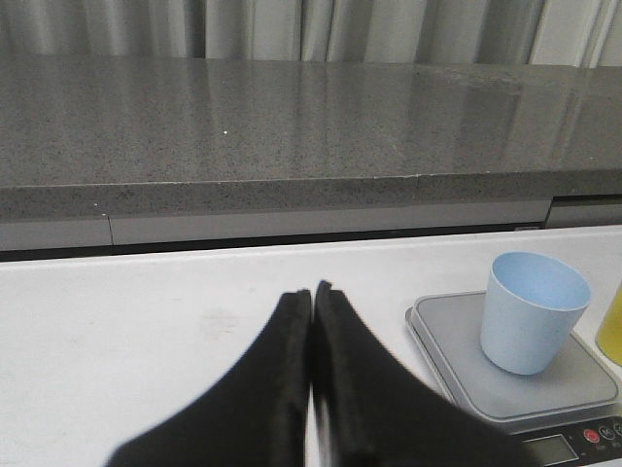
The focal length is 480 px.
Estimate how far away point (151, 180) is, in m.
0.541
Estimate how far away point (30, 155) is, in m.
0.577
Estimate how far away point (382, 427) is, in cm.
6.4
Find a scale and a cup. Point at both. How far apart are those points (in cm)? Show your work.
Scale: pixel (562, 411), depth ≈ 37.3 cm
Cup: pixel (547, 313), depth ≈ 34.8 cm
Offset in the image plane ≈ 8.4 cm
Depth offset = 37.3 - 34.8 = 2.5 cm
Straight-line distance = √(offset in the image plane² + depth offset²) = √(8.4² + 2.5²) = 8.8 cm
